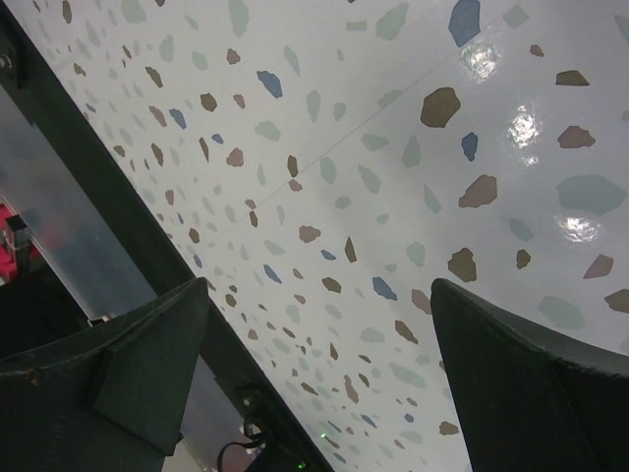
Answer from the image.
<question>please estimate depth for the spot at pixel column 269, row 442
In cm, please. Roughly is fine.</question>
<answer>Depth: 43 centimetres.</answer>
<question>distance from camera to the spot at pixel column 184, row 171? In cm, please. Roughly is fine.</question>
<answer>Around 31 centimetres.</answer>
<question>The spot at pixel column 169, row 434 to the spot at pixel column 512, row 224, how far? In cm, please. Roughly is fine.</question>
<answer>About 15 centimetres.</answer>
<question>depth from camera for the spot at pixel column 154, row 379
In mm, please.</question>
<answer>103 millimetres or so.</answer>
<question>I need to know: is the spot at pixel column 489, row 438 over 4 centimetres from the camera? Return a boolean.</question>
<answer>True</answer>
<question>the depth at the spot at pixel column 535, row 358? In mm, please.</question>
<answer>That's 78 millimetres.</answer>
